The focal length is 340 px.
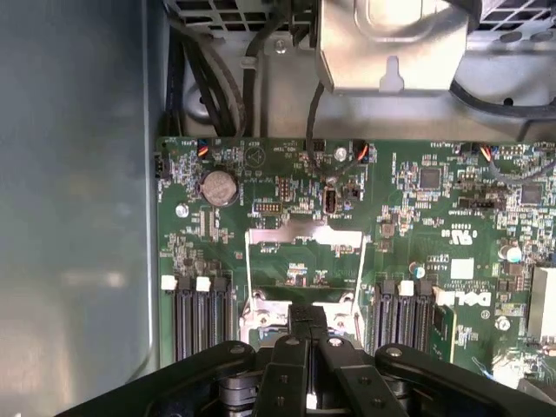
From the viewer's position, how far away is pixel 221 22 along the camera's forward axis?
189 mm

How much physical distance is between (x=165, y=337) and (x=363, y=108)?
19.0 centimetres

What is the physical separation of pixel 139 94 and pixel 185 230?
8.2 centimetres

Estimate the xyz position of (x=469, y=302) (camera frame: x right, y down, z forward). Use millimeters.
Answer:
(115, 54, 206)

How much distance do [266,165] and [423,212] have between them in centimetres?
9.7

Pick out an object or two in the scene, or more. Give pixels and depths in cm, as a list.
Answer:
- cpu cover (304, 237): 20.6 cm
- green circuit board (434, 218): 20.1 cm

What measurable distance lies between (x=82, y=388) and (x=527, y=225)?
0.806 feet

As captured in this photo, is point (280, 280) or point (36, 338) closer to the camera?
point (36, 338)

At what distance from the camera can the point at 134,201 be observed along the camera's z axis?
188 mm

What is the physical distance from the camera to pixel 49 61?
11.4 centimetres

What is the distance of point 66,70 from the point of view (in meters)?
0.125

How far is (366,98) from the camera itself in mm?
210

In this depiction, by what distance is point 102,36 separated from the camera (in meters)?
0.150

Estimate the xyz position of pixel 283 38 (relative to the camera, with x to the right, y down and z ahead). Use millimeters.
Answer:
(3, -104, 205)

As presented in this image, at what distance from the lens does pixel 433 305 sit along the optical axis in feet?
0.652

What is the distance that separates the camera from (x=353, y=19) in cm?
11.5

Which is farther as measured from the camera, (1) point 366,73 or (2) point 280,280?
(2) point 280,280

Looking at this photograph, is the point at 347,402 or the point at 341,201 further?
the point at 341,201
